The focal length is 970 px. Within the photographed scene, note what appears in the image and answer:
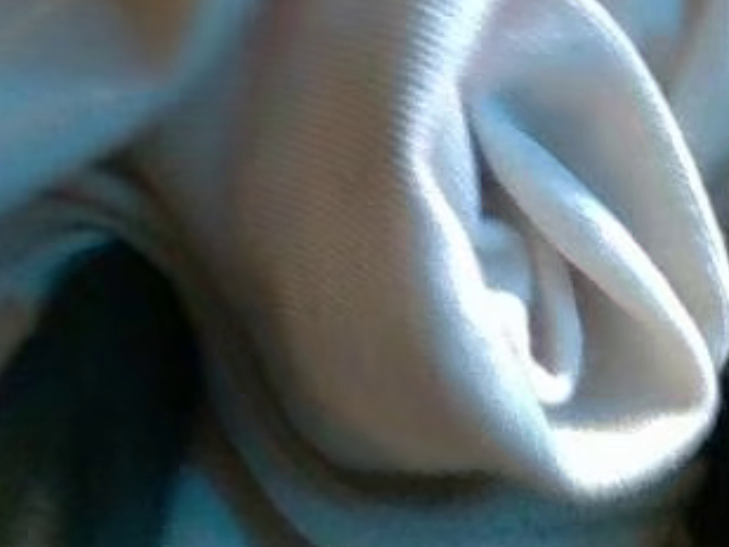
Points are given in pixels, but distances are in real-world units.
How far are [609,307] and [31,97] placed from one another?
5.0 centimetres

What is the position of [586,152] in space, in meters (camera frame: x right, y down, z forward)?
(0.018, -0.010, 0.078)

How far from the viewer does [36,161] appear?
8.0cm

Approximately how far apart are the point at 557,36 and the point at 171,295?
4.0cm

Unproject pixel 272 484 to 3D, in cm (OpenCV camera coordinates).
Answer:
(-0.8, 1.8, 8.5)

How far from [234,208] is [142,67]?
0.53 inches

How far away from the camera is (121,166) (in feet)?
0.282

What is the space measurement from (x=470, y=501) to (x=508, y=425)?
1.4cm

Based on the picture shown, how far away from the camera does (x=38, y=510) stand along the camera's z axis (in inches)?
2.49

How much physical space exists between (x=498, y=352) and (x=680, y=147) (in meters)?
0.025

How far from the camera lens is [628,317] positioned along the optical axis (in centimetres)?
7.6

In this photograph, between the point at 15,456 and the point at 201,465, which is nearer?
the point at 15,456

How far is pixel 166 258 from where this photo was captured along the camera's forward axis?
8.6cm

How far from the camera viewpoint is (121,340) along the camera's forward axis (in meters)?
0.078

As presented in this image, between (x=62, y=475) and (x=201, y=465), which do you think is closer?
(x=62, y=475)

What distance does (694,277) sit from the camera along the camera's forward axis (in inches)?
3.06

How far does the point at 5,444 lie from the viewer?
0.067 m

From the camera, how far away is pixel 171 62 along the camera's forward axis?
74mm

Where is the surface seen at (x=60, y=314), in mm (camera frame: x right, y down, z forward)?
(-25, 3, 80)
